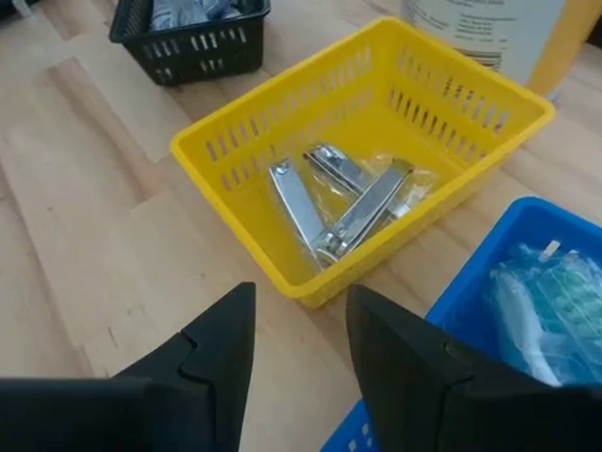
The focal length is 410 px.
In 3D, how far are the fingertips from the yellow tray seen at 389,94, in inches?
7.8 in
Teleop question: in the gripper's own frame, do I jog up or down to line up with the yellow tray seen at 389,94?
Up
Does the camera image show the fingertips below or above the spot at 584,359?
Above
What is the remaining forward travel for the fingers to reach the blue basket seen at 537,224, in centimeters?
5.6 cm
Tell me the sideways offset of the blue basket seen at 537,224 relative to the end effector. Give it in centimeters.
Right 9.6 cm
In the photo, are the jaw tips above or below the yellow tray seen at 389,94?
Below
